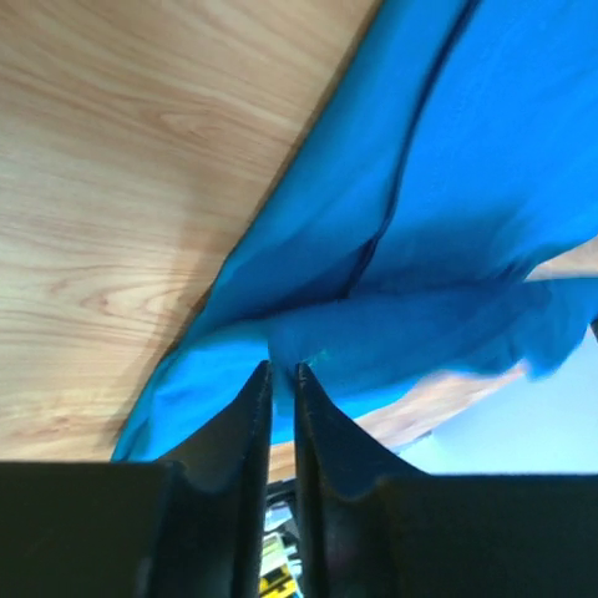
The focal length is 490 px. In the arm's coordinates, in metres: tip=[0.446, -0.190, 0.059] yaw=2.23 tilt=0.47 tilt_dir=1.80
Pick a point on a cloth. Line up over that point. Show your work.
Cloth: at (440, 187)
Spot straight below the gripper: (234, 270)
Offset right in the image ≈ 0.078 m
Offset up in the image ≈ 0.011 m
Image right, in the arm's axes = (cos(yaw), sin(yaw)) = (cos(2.23), sin(2.23)) = (-0.612, 0.790)
Image up, in the arm's axes = (-sin(yaw), cos(yaw)) = (-0.790, -0.612)
Move = offset right × image right + offset up × image up = 0.078 × (-0.612, 0.790) + 0.011 × (-0.790, -0.612) = (-0.056, 0.055) m
Target = tip + move = (0.446, -0.190) + (-0.056, 0.055) = (0.390, -0.135) m
Length of the move = √((-0.056)² + 0.055²) = 0.078 m
Already lined up (within 0.02 m)? 0.078 ≥ 0.02, so no
